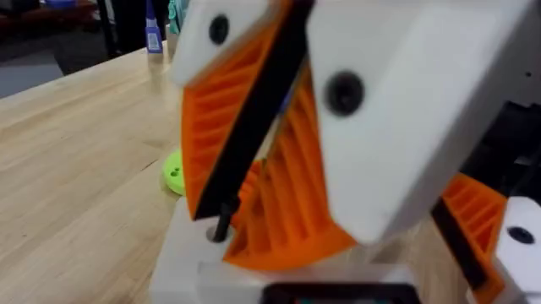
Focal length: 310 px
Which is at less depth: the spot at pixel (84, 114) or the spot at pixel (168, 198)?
spot at pixel (168, 198)

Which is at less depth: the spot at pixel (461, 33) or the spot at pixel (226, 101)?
spot at pixel (461, 33)

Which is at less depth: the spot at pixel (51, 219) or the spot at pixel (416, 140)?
spot at pixel (416, 140)

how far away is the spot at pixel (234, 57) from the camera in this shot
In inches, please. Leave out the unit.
5.0

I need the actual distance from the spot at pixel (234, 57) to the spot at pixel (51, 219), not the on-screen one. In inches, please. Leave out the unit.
12.9

